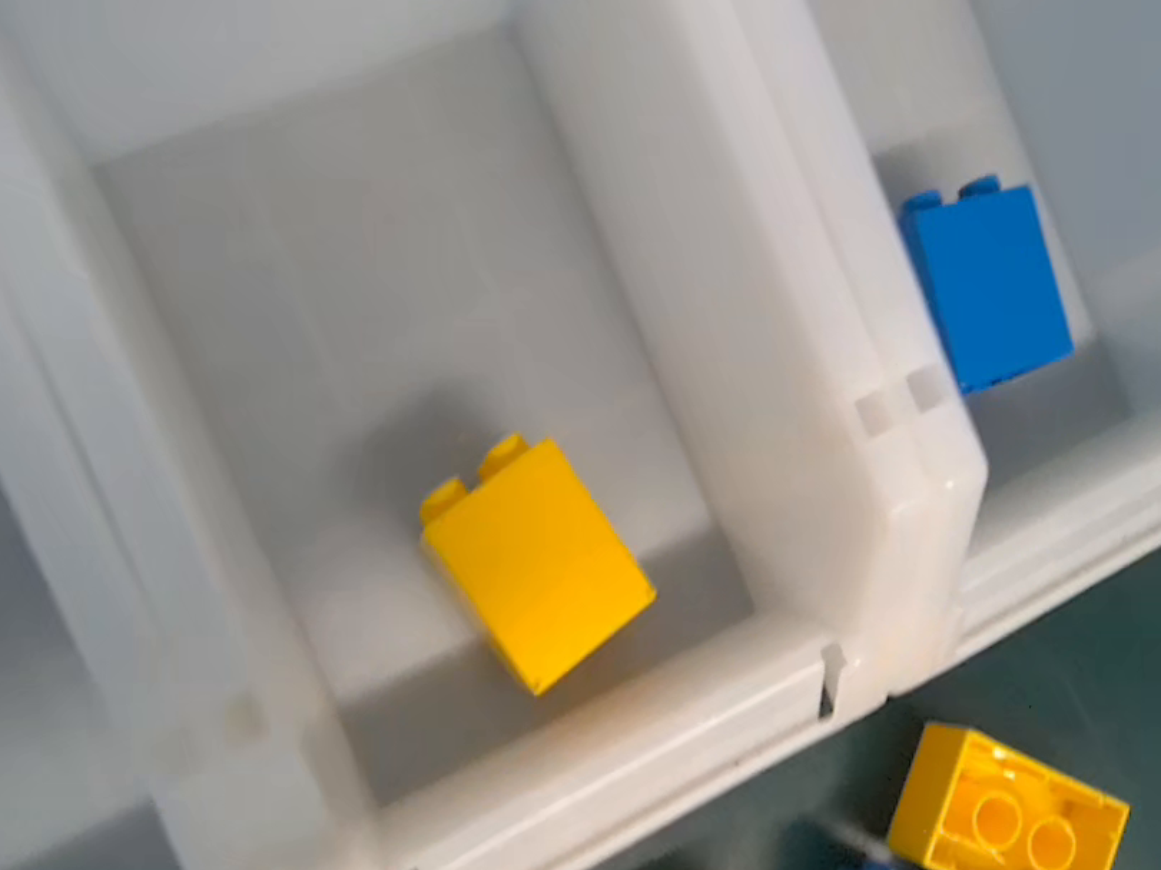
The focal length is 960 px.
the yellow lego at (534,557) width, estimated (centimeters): 3
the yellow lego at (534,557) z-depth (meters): 0.19
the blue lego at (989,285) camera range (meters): 0.22
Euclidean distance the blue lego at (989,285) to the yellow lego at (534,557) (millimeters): 119
